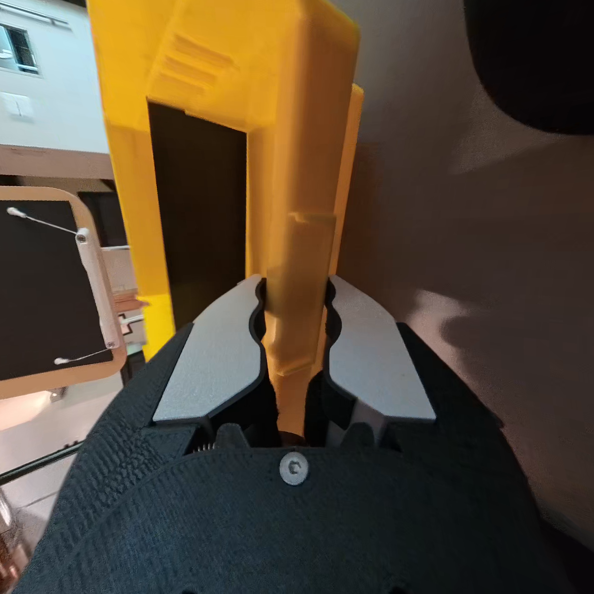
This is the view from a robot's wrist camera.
What distance separates pixel (x=39, y=421) from the camera? Tell me briefly.
Around 3.691 m.
Q: distance between pixel (x=554, y=109) and pixel (x=40, y=113)? Tell me briefly.
Looks like 5.047 m.
How much further from the camera does pixel (x=40, y=113) appear to be than pixel (x=521, y=357)? Answer in a sentence.
Pixel (x=40, y=113) is 3.050 m farther back.
the depth at pixel (x=554, y=109)? Answer in a sentence.
The depth is 0.068 m.
Which of pixel (x=331, y=416) and pixel (x=101, y=178) is at the front, depth-wise? Answer in a sentence.
That's pixel (x=331, y=416).
Give the 3D distance separating pixel (x=39, y=421) and pixel (x=101, y=178). Answer in a sentence.
I'd say 3.926 m.
Pixel (x=331, y=416) and pixel (x=555, y=148): distance? Tell me briefly.
Straight line: 0.108 m.
I'd like the distance from the camera to pixel (x=555, y=148). Tell me briefly.
Depth: 0.077 m.
